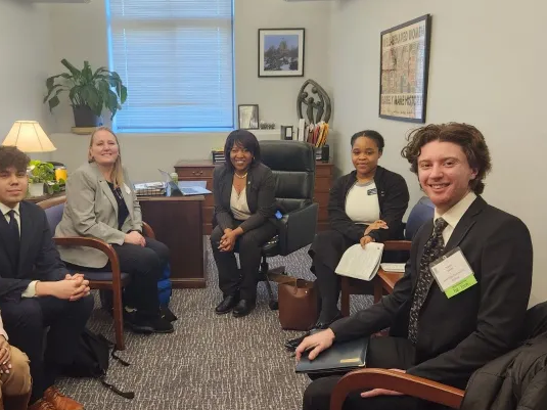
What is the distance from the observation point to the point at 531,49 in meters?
2.14

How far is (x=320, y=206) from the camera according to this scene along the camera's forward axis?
17.4ft

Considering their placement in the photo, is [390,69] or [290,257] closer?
[390,69]

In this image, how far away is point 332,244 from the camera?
9.68 feet

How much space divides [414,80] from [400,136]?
47 centimetres

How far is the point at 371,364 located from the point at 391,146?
2.48 meters

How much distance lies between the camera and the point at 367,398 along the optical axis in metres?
1.50

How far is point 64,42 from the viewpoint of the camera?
17.3 ft

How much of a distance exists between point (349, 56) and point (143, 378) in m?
3.69

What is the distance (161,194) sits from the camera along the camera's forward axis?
3.58 metres

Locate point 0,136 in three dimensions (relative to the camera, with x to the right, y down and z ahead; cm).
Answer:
(-235, -59, 401)

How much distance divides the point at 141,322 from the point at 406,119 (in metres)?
2.25

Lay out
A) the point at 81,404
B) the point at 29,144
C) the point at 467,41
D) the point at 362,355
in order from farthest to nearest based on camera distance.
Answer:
1. the point at 29,144
2. the point at 467,41
3. the point at 81,404
4. the point at 362,355

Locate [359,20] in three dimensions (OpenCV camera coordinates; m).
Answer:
(0.77, -1.68, 4.59)

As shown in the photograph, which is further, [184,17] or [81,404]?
[184,17]

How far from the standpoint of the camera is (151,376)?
2.52 m

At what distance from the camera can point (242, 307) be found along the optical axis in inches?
131

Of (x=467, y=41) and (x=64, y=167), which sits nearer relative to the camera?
(x=467, y=41)

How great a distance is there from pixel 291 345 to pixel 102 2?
434 cm

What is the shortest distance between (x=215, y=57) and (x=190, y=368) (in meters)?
3.93

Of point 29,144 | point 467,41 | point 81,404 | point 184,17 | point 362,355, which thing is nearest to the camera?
point 362,355

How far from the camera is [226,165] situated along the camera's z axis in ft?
11.2

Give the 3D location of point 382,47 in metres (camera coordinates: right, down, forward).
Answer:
(0.85, -1.24, 3.96)
